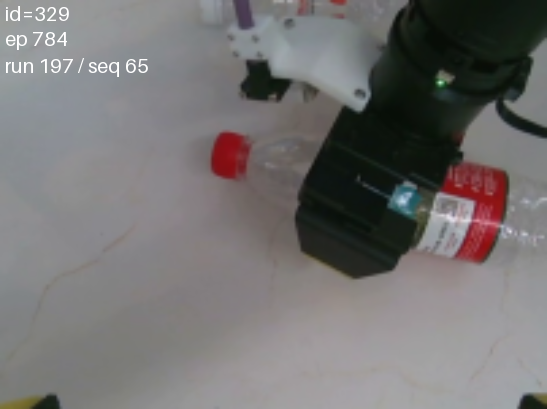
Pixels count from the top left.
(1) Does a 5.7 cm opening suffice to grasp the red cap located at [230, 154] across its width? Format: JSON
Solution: {"answer": true}
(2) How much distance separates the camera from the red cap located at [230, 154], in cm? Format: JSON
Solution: {"answer_cm": 31}
